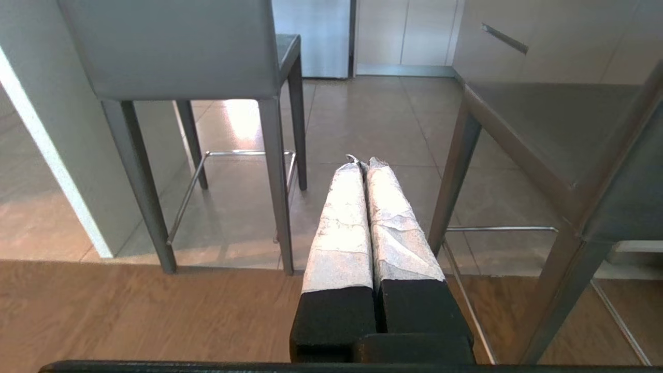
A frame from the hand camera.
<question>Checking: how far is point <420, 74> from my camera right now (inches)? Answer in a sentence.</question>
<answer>The distance between the camera and point <420, 74> comes out to 99.0 inches.</answer>
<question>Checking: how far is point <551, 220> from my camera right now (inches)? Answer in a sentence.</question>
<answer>The distance between the camera and point <551, 220> comes out to 47.2 inches.</answer>
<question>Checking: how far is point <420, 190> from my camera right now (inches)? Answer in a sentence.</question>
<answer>The distance between the camera and point <420, 190> comes out to 53.3 inches.</answer>
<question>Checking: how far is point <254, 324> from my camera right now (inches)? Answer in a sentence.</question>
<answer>The distance between the camera and point <254, 324> comes out to 34.1 inches.</answer>
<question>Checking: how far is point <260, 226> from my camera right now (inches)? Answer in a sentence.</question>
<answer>The distance between the camera and point <260, 226> comes out to 46.0 inches.</answer>
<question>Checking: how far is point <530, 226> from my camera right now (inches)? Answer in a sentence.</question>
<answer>The distance between the camera and point <530, 226> comes out to 46.4 inches.</answer>
